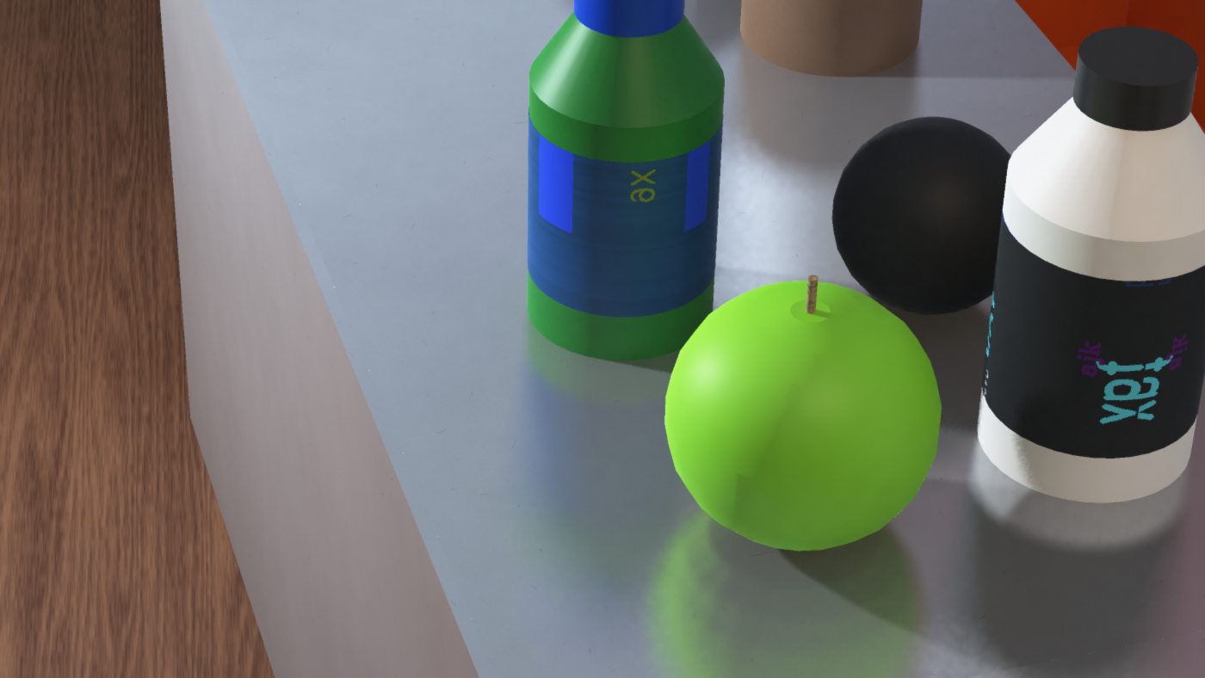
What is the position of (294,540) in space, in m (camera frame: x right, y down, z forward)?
(-0.103, 0.068, 0.997)

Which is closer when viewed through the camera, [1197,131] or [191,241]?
[1197,131]

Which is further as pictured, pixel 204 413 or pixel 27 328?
pixel 27 328

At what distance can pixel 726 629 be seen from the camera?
2.456 feet

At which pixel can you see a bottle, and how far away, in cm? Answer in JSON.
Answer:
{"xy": [1102, 280], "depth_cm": 75.3}

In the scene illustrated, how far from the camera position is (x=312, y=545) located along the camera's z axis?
3.154 ft

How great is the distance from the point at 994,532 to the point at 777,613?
2.67 inches

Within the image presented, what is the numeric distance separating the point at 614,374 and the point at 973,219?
0.357ft

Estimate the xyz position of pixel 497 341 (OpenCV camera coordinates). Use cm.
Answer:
(-3.0, 0.1, 84.9)

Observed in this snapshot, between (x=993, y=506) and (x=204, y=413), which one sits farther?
(x=204, y=413)

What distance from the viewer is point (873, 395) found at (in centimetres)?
73.7

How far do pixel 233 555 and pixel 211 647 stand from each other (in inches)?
2.13

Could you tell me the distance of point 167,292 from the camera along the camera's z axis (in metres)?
1.30

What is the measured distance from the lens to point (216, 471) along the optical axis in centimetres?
117.2

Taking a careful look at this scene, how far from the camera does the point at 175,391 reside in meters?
1.24

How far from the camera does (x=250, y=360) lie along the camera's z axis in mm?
1033

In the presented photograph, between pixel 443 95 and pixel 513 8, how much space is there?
62mm

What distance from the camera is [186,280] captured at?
117.0 cm
